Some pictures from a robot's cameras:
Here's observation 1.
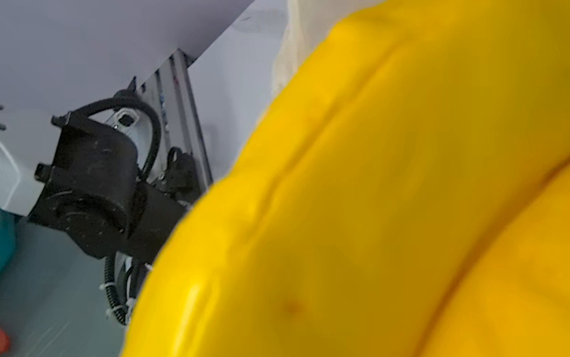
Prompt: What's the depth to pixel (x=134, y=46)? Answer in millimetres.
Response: 681

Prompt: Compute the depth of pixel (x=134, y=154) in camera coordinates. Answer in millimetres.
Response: 401

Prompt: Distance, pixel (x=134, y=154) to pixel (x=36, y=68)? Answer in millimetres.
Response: 362

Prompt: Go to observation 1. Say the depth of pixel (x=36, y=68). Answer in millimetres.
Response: 673

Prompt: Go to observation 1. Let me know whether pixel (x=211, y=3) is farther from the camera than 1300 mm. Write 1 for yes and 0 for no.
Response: 0

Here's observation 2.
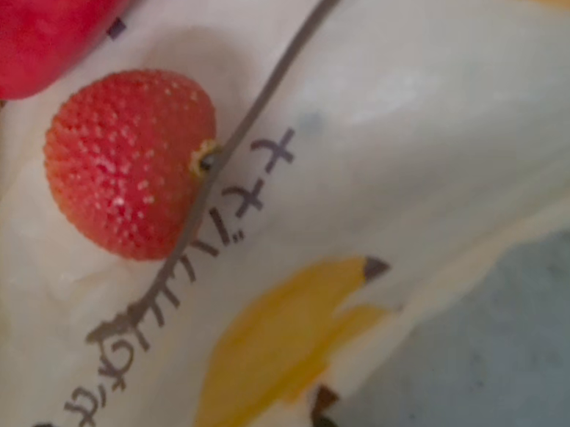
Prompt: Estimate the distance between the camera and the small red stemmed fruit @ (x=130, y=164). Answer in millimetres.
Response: 96

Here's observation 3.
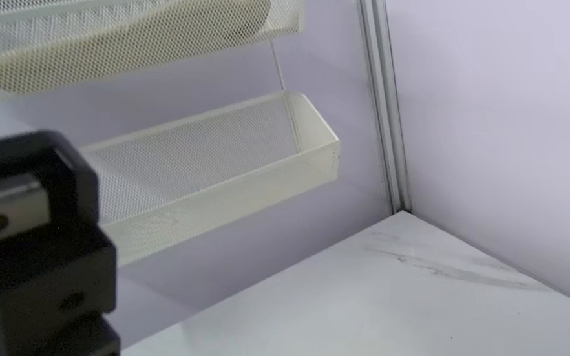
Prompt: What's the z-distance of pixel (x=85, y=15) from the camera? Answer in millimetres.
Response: 423

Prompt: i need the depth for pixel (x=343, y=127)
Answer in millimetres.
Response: 697

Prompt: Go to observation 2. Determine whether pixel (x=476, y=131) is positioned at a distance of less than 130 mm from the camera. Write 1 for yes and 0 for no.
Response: 1

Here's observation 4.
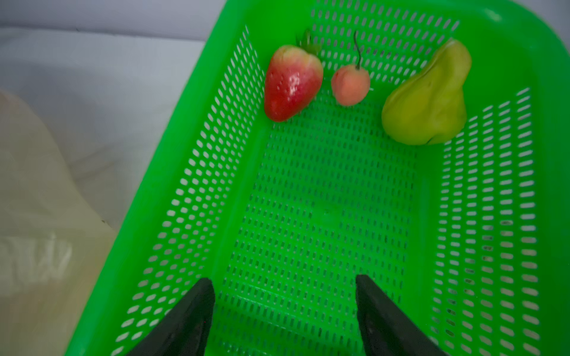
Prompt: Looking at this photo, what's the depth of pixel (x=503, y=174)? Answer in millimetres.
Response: 157

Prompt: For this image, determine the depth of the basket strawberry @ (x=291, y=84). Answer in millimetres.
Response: 199

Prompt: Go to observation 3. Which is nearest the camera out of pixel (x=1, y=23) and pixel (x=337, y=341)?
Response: pixel (x=1, y=23)

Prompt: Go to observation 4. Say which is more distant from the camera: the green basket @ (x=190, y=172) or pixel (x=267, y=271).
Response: pixel (x=267, y=271)

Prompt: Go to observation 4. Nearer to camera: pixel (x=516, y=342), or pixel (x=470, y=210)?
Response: pixel (x=516, y=342)

